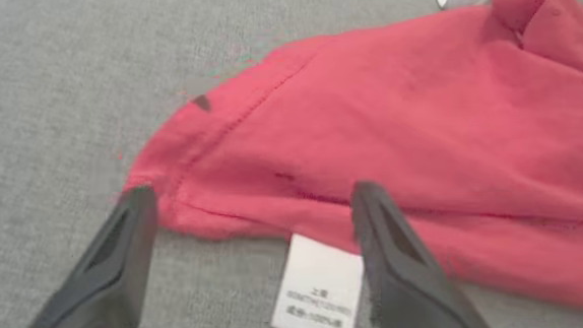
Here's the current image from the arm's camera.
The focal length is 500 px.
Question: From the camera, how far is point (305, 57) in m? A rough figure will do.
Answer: 0.21 metres.

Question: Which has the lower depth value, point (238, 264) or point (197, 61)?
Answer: Point (238, 264).

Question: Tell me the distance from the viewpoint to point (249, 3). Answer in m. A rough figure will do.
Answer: 0.26 metres.

